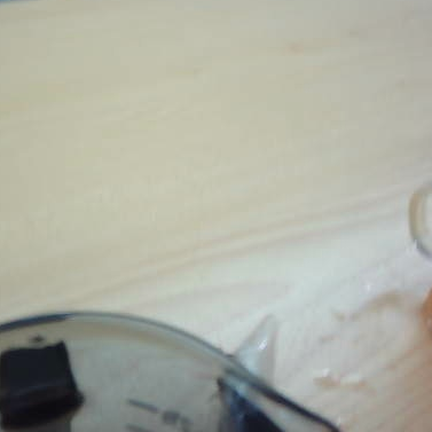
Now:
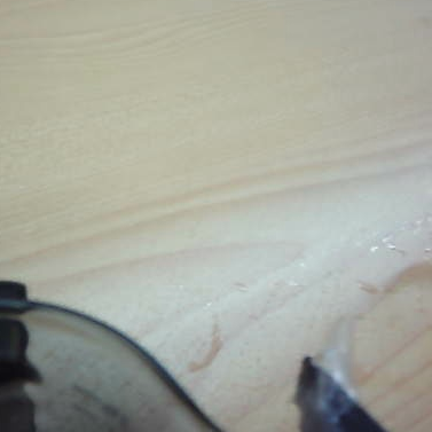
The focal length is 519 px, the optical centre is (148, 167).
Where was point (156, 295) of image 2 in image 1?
[175, 325]
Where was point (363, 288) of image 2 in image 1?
[335, 315]
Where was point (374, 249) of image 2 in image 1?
[345, 284]
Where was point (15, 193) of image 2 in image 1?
[65, 250]
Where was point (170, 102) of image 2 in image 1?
[182, 170]
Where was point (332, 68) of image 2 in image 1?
[317, 132]
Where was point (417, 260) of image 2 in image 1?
[379, 293]
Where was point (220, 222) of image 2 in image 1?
[223, 268]
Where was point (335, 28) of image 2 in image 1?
[320, 96]
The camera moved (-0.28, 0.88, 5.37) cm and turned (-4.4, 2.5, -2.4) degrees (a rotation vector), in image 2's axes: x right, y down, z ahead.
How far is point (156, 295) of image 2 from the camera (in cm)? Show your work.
Match in image 1: (175, 325)
Lens distortion: small
Without the rotation = (175, 325) rotated by (4.4, -2.5, 2.4) degrees = (146, 283)
Shift in y = 283 - 295 = -12 px
Pixels from centre = 283 - 167 = 116 px
Depth = (focal length × move down - pixels from centre × move ahead) / shift = (519 × 0.88 - 116 × 5.37) / (-12) = (456.72 - 622.92) / (-12) = -166.2 / (-12) = 13.8 cm
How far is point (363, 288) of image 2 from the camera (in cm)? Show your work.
Match in image 1: (335, 315)
Lens distortion: small
Without the rotation = (335, 315) rotated by (4.4, -2.5, 2.4) degrees = (301, 278)
Shift in x = 301 - 363 = -62 px
Pixels from centre = 301 - 148 = 153 px
Depth = (focal length × move right - pixels from centre × move ahead) / shift = (519 × (-0.28) - 153 × 5.37) / (-62) = (-145.32 - 821.61) / (-62) = -966.93 / (-62) = 15.6 cm
